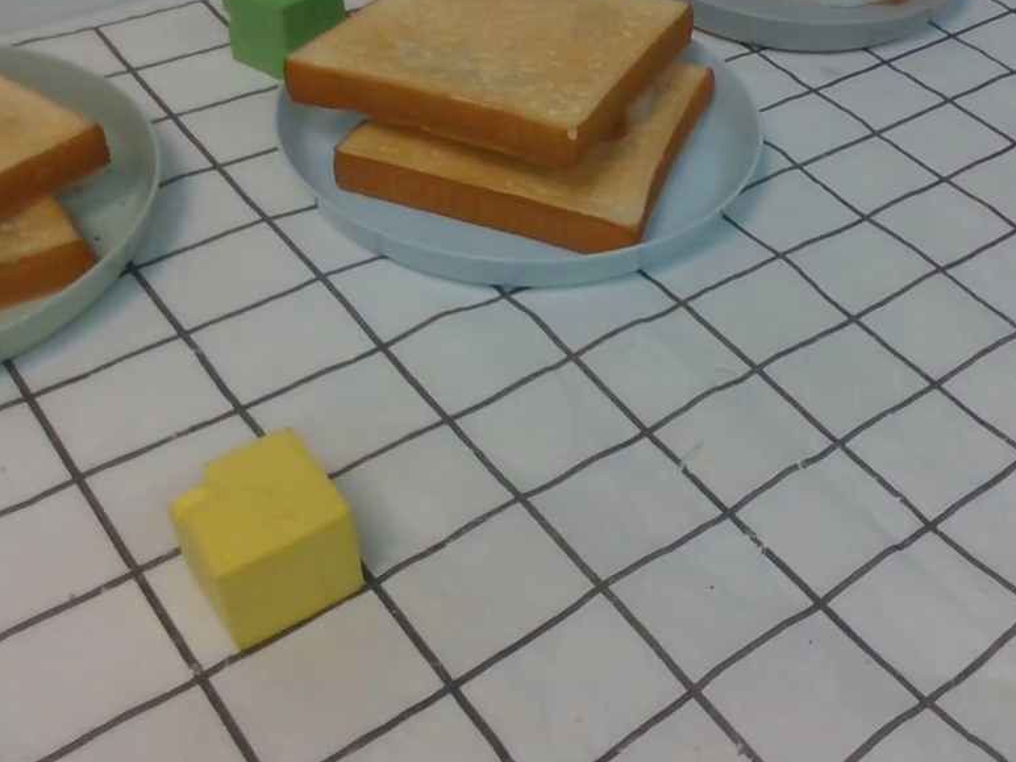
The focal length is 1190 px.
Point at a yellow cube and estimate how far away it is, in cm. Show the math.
Location: (266, 532)
Opposite edges: (226, 454), (309, 616)
Span in pixels = √((309 − 226)² + (616 − 454)²) = 182 px
Physical span ≈ 4.8 cm
Depth = focal length × physical span ÷ span in pixels = 1190 × 4.8 ÷ 182 = 31.4 cm
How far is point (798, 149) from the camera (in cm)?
50.5
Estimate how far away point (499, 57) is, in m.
0.449
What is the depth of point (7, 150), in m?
0.389
